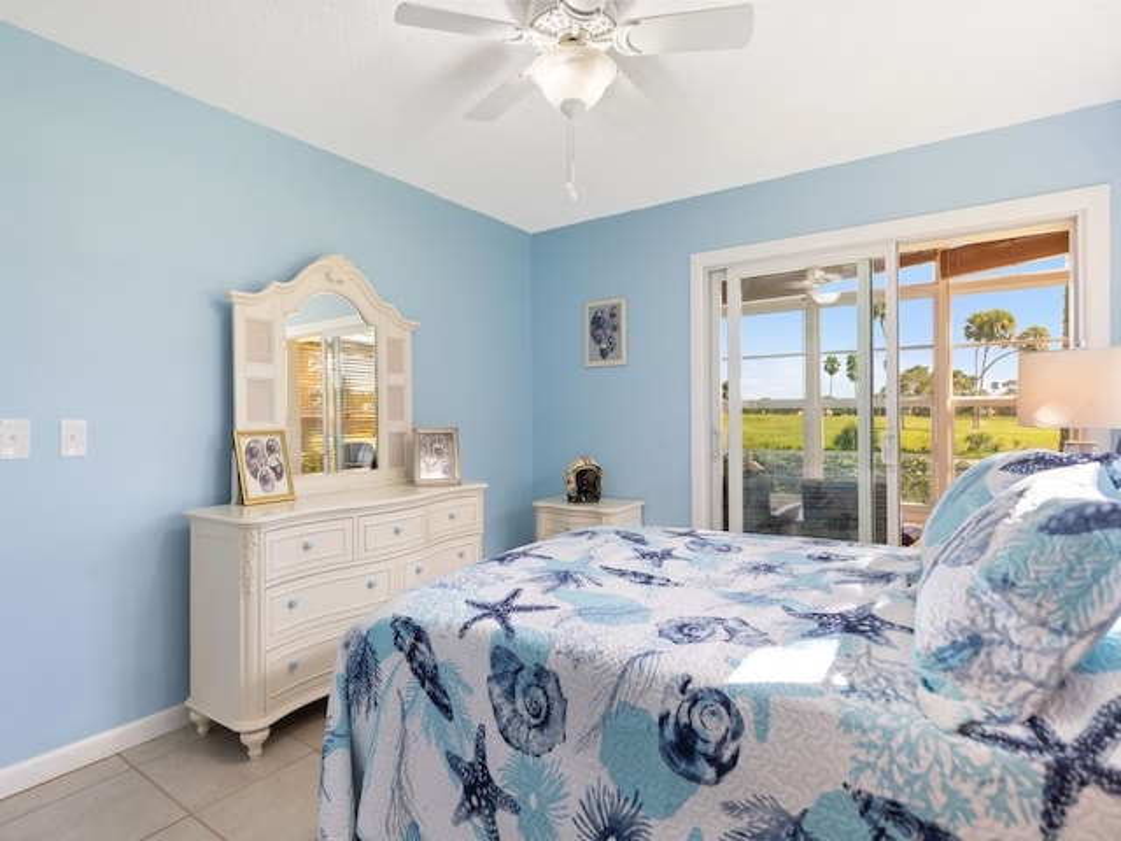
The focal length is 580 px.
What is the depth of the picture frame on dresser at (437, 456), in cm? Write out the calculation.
Edge pixels: (437, 427), (437, 484)
Physical span ≈ 31.4 cm
Span in the image = 484 - 427 = 57 px
Depth = focal length · physical span / span in the image = 580 · 31.4 / 57 = 319.5 cm
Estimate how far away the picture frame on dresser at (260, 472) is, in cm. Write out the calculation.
Edge pixels: (258, 429), (269, 503)
Physical span ≈ 31.2 cm
Span in the image = √((269 - 258)² + (503 - 429)²) = 75 px
Depth = focal length · physical span / span in the image = 580 · 31.2 / 75 = 241.3 cm
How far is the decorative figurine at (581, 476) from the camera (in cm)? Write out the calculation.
Edge pixels: (583, 455), (583, 503)
Physical span ≈ 29.9 cm
Span in the image = 503 - 455 = 48 px
Depth = focal length · physical span / span in the image = 580 · 29.9 / 48 = 361.3 cm
